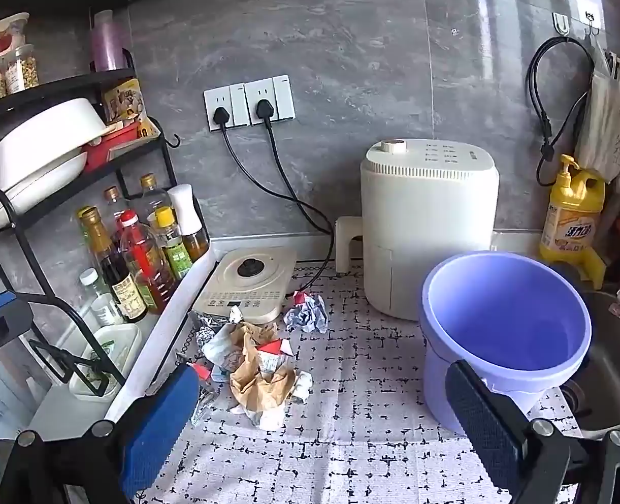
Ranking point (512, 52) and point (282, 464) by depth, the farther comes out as point (512, 52).
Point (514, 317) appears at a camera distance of 34.3 cm.
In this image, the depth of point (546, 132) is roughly 45.4 cm.
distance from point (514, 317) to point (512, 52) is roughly 48.8 cm
